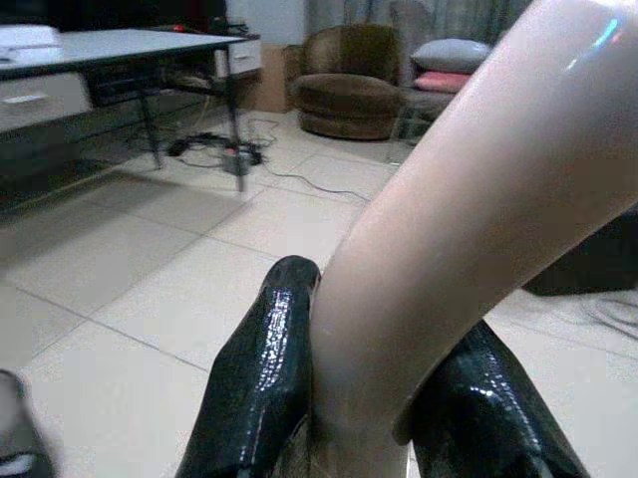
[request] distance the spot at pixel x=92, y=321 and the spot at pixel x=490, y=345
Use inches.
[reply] 48.2
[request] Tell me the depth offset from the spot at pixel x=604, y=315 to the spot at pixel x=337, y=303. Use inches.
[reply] -41.6
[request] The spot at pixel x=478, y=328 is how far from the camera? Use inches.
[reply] 2.6
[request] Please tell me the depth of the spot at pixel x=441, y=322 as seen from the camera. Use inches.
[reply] 2.2
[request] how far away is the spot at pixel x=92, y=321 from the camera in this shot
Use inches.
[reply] 42.8
